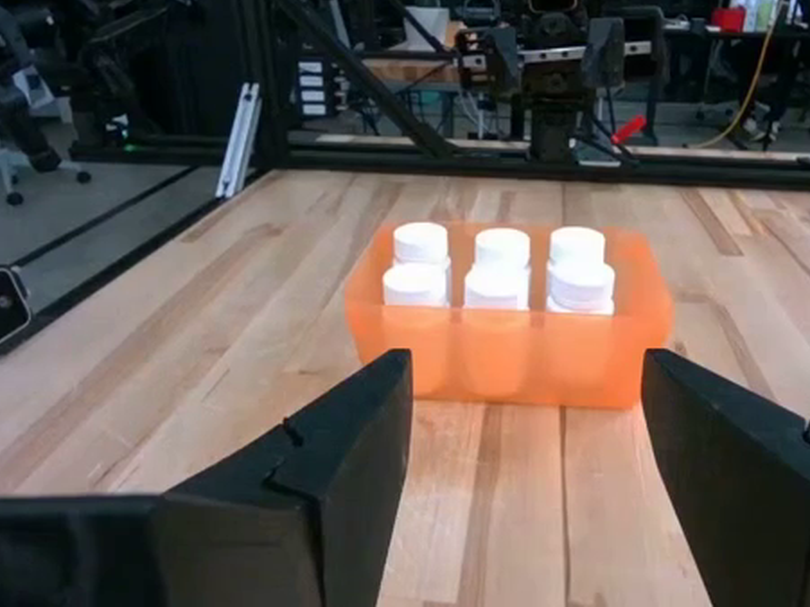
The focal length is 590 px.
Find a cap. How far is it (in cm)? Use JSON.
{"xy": [501, 241], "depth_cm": 34.8}
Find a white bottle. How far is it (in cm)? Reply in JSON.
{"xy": [419, 237], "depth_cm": 34.5}
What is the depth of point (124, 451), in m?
0.303
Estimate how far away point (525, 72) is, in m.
0.540
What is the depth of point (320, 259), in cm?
51.8
